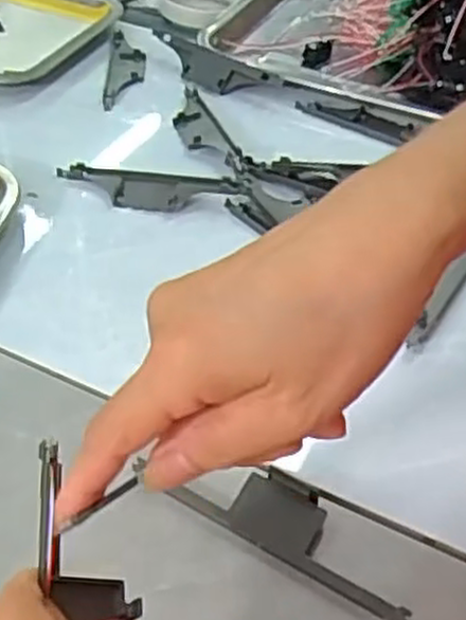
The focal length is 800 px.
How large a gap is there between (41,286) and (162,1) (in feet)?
1.38

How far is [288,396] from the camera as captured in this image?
9.32 inches

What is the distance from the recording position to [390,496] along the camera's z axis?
0.40 meters

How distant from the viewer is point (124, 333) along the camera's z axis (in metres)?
0.46

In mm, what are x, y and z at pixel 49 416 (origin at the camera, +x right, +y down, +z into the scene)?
(-96, 55, 419)

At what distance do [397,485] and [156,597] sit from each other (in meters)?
0.13

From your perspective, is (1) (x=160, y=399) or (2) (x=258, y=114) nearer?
(1) (x=160, y=399)

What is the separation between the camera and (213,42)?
0.70 meters

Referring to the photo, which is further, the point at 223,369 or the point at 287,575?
the point at 287,575

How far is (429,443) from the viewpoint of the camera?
1.394 ft

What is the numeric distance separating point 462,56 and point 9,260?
395 mm

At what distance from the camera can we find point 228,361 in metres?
0.23

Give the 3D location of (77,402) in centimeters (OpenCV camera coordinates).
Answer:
(-8.3, 4.9, 42.5)

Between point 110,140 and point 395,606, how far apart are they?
40.9 centimetres

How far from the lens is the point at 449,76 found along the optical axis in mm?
644

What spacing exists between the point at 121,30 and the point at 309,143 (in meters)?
0.24

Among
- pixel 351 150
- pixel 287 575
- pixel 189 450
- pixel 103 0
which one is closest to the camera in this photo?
pixel 189 450

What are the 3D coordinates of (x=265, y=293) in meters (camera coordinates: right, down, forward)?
(0.009, -0.005, 0.233)

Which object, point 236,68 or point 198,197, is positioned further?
point 236,68

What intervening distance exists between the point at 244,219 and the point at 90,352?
0.510 feet

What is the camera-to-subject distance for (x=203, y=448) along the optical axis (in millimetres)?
256

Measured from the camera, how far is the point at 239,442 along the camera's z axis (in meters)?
0.25

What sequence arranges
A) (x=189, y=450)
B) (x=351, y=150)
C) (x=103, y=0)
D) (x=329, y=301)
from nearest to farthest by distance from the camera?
(x=329, y=301), (x=189, y=450), (x=351, y=150), (x=103, y=0)
